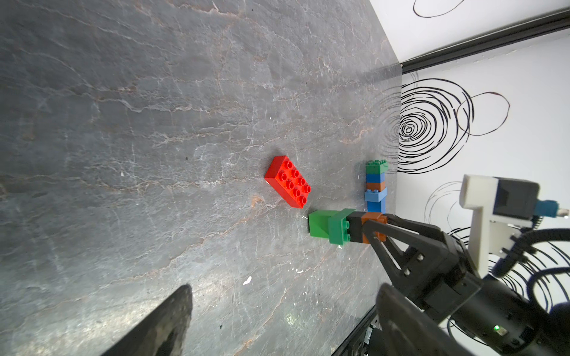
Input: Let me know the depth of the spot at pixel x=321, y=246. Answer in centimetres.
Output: 33.4cm
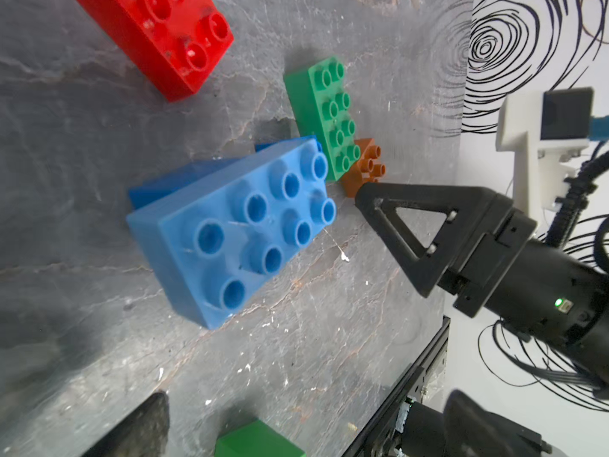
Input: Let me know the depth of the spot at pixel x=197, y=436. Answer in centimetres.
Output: 14.2cm
